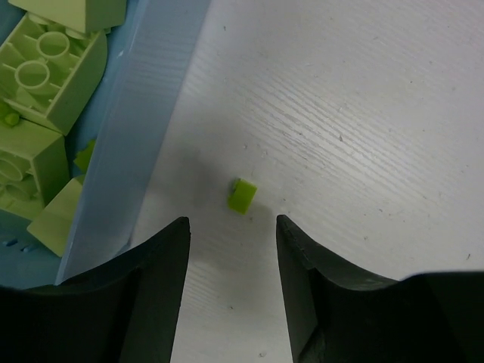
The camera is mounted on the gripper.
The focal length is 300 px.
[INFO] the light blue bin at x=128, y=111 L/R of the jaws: Left.
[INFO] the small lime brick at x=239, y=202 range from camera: 15.3 cm.
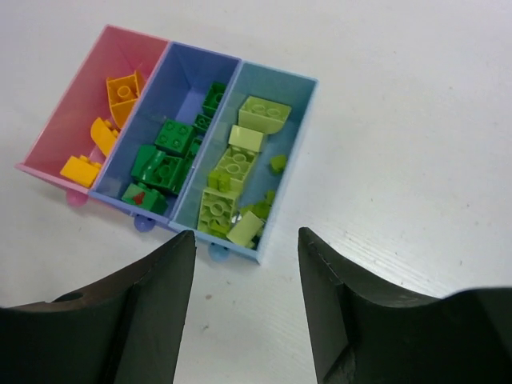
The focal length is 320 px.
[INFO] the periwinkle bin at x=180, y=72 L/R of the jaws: Left.
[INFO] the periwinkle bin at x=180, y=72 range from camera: 33.3 cm.
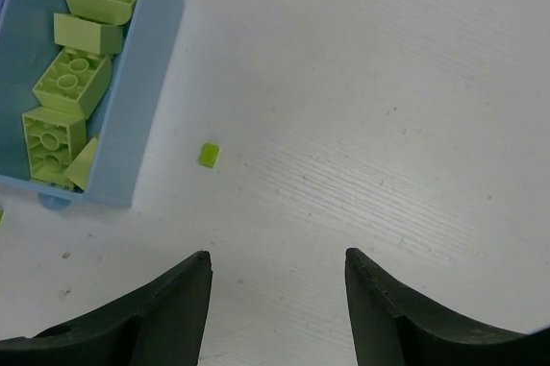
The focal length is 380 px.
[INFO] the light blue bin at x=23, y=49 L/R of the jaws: Left.
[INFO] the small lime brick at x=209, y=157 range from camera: 28.1 cm.
